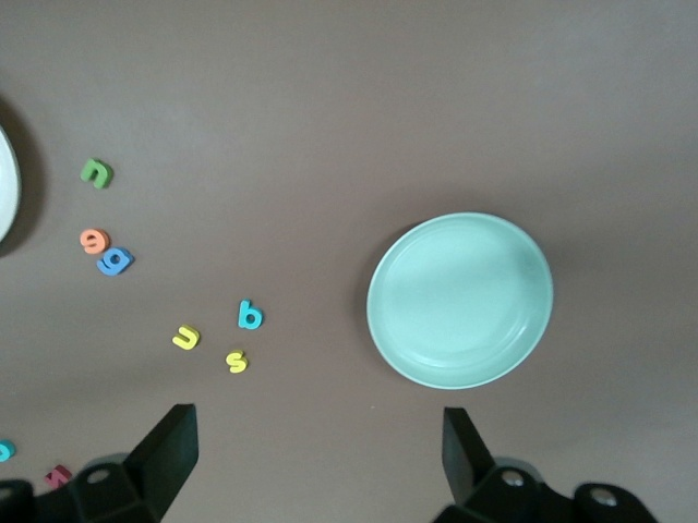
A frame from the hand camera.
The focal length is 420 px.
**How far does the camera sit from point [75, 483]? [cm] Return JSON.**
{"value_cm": 10.3}

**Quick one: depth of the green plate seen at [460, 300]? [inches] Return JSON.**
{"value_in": 18.4}

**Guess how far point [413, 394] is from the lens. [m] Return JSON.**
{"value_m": 0.502}

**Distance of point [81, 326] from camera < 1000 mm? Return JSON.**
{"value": true}

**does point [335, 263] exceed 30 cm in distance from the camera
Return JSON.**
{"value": true}

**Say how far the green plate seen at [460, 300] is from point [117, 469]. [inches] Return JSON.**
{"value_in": 15.7}

